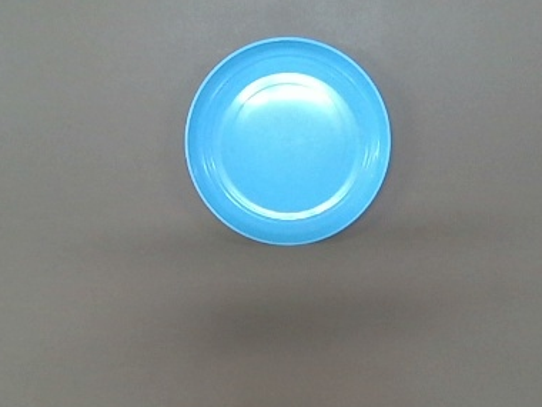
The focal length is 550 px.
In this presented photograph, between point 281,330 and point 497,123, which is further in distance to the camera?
point 281,330

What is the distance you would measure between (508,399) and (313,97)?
38.4cm

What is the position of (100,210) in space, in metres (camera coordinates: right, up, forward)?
(-0.179, -0.008, 0.582)

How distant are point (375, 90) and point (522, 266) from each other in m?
0.24

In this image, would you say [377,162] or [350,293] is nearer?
[377,162]

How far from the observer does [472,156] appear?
0.55 metres

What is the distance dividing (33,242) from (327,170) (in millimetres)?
322

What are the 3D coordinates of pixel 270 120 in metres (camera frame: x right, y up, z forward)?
(-0.001, 0.080, 0.549)

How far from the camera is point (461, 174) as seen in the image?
55.2 cm

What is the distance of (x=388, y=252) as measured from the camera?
22.38 inches

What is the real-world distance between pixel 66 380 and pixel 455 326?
436 mm

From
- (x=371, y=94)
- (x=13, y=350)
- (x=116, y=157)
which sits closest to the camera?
(x=371, y=94)

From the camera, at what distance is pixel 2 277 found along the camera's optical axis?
0.60m

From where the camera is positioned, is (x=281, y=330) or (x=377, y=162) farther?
(x=281, y=330)

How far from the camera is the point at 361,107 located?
53.7 centimetres

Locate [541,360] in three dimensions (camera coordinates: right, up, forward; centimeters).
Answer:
(28.9, -16.7, 57.6)

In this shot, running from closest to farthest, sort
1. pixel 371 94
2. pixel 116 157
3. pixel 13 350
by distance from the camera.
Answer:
1. pixel 371 94
2. pixel 116 157
3. pixel 13 350

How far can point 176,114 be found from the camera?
0.56 meters

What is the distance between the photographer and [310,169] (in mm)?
554

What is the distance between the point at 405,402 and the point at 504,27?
0.39 m

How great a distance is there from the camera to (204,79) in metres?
0.56

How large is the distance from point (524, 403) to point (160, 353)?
402 mm

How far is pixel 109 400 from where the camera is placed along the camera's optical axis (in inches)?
24.21
